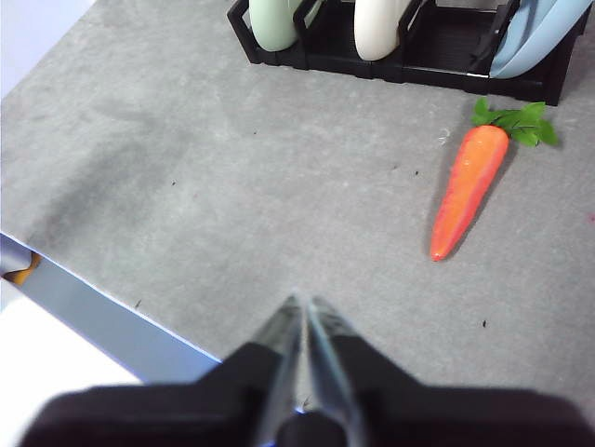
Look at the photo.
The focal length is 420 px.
Query: Along the tool's pointing axis, how far past the tip is the carrot at 470,186? Round it.
Result: 0.25 meters
